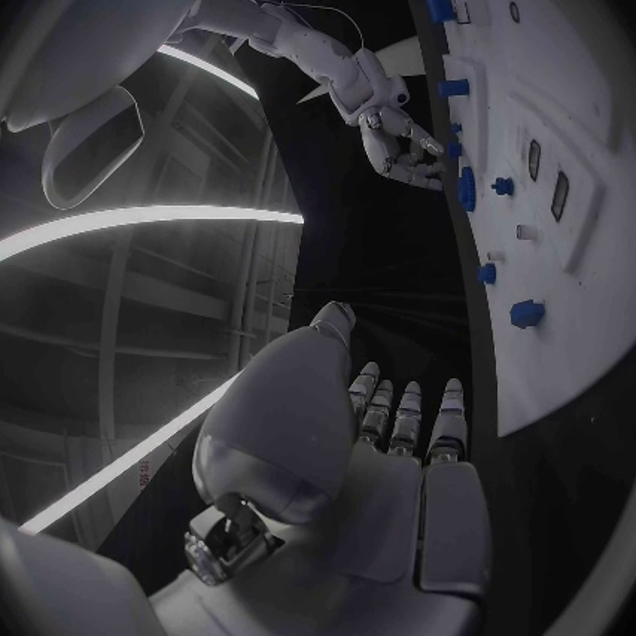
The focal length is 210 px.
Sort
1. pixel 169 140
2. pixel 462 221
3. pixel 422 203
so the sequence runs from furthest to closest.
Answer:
pixel 169 140 > pixel 422 203 > pixel 462 221

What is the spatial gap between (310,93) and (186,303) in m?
1.79

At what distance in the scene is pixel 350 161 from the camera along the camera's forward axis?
124.0cm

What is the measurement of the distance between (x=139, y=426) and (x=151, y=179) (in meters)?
2.03

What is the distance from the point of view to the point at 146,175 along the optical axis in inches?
53.28

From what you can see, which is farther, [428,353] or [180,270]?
[180,270]

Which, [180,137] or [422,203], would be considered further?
[180,137]

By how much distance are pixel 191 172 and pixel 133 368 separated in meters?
1.79

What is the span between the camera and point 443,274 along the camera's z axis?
0.97 m

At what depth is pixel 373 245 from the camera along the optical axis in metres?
1.27

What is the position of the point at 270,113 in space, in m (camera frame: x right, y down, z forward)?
(-0.356, -1.238, 1.231)

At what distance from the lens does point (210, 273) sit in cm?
211.3

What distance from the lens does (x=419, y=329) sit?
89.5cm

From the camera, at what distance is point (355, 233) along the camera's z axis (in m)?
1.37

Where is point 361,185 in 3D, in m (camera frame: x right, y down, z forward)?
(0.306, -0.748, 1.314)

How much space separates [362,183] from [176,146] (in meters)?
1.99

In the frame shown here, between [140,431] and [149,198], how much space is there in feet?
6.25

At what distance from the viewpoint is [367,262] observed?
125.2 cm

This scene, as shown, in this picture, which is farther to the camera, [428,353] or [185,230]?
[185,230]

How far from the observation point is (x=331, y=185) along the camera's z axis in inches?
56.14

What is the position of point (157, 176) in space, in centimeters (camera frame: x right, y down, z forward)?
(-160.6, -113.6, 147.5)

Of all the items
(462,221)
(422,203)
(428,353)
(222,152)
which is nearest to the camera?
(462,221)

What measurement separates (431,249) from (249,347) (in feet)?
6.00
